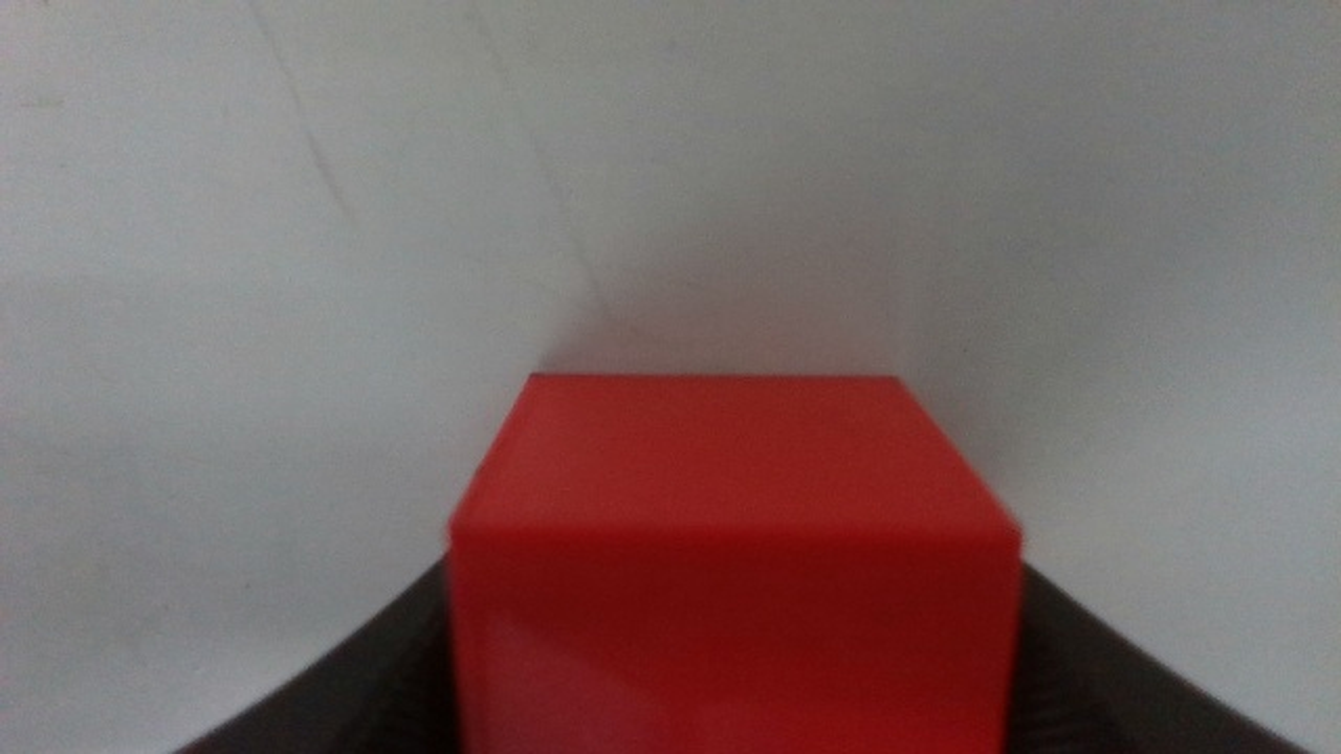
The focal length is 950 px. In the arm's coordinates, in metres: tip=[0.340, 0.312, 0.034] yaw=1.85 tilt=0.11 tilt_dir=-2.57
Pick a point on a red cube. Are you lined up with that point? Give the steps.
Red cube: pixel (732, 547)
Spot straight below the gripper: (721, 557)
Offset right in the image: about 0.000 m
Offset up in the image: about 0.023 m
Image right, in the arm's axes = (cos(yaw), sin(yaw)) = (cos(1.85), sin(1.85)) = (-0.276, 0.961)
Image up, in the arm's axes = (-sin(yaw), cos(yaw)) = (-0.961, -0.276)
Move = offset right * image right + offset up * image up = 0.000 * (-0.276, 0.961) + 0.023 * (-0.961, -0.276) = (-0.022, -0.006) m
Target = tip + move = (0.340, 0.312) + (-0.022, -0.006) = (0.318, 0.306) m
Distance to move = sqrt((-0.022)^2 + (-0.006)^2) = 0.023 m
Lined up (within 0.02 m)? 0.023 >= 0.02, so no
